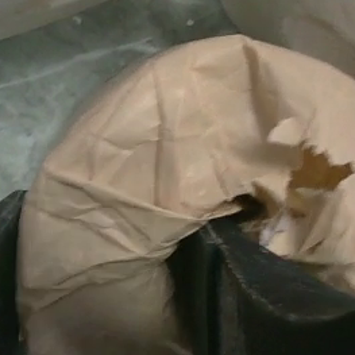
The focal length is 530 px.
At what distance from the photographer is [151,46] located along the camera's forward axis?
0.226m

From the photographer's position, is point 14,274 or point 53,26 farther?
point 53,26

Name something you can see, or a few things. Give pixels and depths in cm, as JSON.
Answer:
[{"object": "tan paper towel roll", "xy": [226, 130], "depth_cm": 11.7}]

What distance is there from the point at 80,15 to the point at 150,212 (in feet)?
0.439

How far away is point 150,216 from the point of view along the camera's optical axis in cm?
11.2

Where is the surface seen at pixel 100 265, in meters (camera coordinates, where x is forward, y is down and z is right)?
(0.113, 0.018, -0.016)

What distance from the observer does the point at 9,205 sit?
125mm

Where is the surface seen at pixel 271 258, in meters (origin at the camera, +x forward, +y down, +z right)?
(0.100, 0.015, 0.017)

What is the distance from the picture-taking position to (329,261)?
11.8 cm

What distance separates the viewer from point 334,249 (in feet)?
0.386

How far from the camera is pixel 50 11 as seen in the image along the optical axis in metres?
0.187

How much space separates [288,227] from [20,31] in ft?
0.458

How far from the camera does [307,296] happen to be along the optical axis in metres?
0.080

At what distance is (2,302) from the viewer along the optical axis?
10.6cm

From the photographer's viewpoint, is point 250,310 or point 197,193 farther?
point 197,193

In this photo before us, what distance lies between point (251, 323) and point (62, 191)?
2.02 inches

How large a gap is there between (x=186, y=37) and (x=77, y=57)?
0.158 feet

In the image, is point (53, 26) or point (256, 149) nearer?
point (256, 149)
